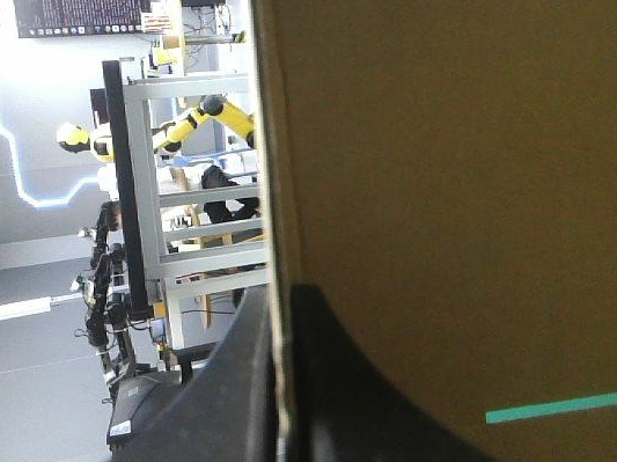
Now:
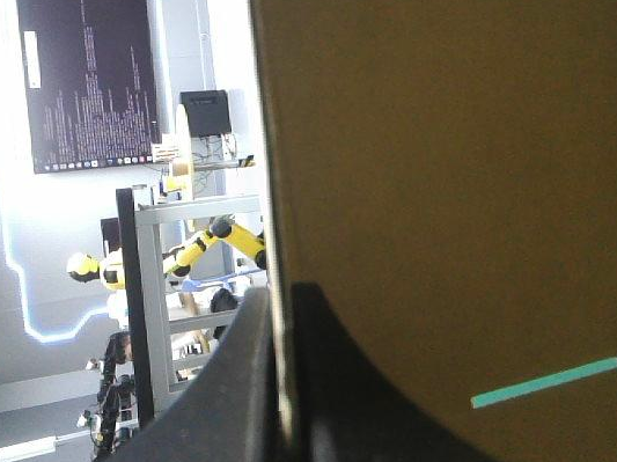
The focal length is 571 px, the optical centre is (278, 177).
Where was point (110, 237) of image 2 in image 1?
[100, 109]
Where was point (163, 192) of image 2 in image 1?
[153, 65]
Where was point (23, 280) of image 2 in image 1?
[14, 146]
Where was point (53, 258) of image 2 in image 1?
[43, 126]
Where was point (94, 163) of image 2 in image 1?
[81, 30]
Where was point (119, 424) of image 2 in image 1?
[112, 289]
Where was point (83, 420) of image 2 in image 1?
[77, 285]
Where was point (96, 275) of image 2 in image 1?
[86, 146]
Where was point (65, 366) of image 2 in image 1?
[59, 230]
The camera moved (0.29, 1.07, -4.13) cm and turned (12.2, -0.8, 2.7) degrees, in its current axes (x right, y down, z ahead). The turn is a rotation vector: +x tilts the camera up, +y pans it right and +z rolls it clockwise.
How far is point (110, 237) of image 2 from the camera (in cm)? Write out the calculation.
Match in image 1: (100, 109)
Lens distortion: small
With the camera's turn undone = (100, 109) rotated by (-12.2, 0.8, -2.7) degrees = (109, 239)
Disparity in y = 239 - 237 = 2 px, too small to triangulate
Depth by eye ≈ 540.6 cm
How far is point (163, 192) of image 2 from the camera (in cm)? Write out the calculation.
Match in image 1: (153, 65)
Lens distortion: small
With the camera's turn undone = (153, 65) rotated by (-12.2, 0.8, -2.7) degrees = (161, 194)
Disparity in x = 161 - 163 = -2 px, too small to triangulate
Depth by eye ≈ 376.9 cm
